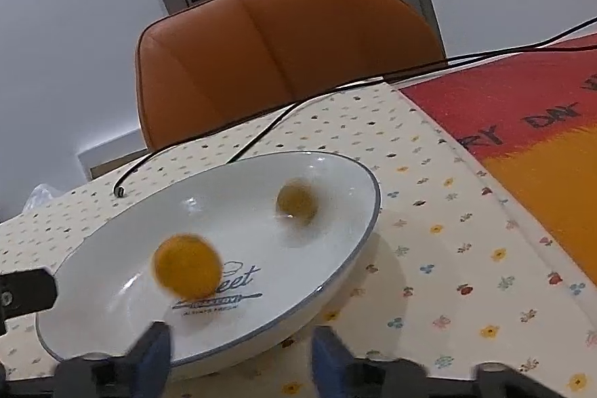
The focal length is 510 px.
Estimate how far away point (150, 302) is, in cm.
31.0
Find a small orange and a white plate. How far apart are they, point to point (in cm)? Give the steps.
Small orange: at (188, 266), depth ≈ 27.7 cm
White plate: at (282, 269), depth ≈ 28.7 cm
Offset across the image ≈ 5.3 cm
Depth offset = 28.7 - 27.7 = 1.0 cm
Straight-line distance = sqrt(offset across the image^2 + depth offset^2) = sqrt(5.3^2 + 1.0^2) = 5.4 cm
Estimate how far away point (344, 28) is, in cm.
74.1
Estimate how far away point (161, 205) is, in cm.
36.7
